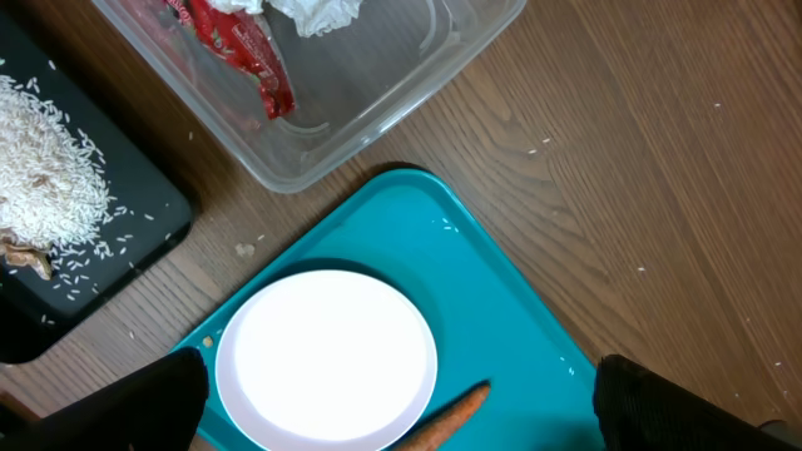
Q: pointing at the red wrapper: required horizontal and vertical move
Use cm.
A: 11.1 centimetres to the left; 7.0 centimetres up
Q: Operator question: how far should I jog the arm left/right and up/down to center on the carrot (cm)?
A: 3.9 centimetres to the right; 26.1 centimetres down
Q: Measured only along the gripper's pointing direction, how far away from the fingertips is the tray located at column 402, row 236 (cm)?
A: 23.8 centimetres
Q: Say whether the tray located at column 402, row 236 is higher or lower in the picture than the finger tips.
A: higher
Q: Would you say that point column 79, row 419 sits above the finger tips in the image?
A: no
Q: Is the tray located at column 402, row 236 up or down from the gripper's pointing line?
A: down
